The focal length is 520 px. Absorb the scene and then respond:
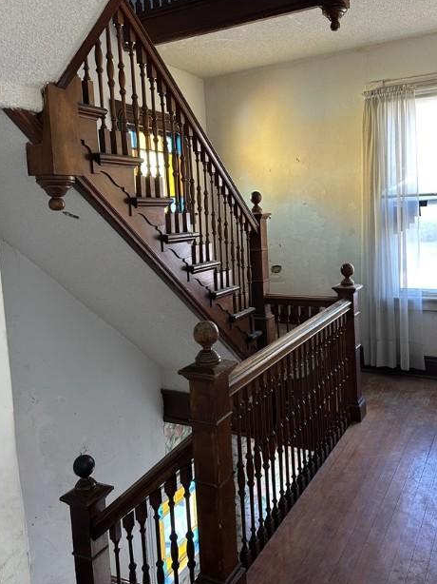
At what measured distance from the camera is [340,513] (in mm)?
2656

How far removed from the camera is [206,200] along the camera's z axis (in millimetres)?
3375

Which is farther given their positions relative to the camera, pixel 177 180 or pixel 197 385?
pixel 177 180

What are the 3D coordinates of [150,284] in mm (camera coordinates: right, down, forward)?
(-440, -48, 3357)

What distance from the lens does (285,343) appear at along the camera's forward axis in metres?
2.62

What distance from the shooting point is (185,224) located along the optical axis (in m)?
3.26

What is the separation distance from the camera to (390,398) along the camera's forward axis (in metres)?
4.14

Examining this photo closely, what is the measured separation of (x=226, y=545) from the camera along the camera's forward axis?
2062 mm

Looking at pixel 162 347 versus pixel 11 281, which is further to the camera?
pixel 162 347

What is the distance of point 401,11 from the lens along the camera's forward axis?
364 cm

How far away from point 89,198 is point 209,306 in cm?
124

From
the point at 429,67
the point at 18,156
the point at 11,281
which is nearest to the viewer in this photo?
the point at 18,156

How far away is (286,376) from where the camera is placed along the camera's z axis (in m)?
2.76

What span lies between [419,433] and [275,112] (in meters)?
3.17

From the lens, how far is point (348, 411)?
12.1ft

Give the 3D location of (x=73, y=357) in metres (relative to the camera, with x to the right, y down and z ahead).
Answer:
(-1.07, 0.48, 3.88)

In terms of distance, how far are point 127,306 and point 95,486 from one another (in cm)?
188

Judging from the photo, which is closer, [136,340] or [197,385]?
[197,385]

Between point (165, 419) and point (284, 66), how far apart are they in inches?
137

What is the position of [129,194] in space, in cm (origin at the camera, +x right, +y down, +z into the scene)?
(-47, -52, 273)

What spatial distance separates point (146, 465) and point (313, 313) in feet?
6.58

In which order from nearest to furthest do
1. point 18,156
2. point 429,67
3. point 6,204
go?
point 18,156 → point 6,204 → point 429,67

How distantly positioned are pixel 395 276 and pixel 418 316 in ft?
1.32
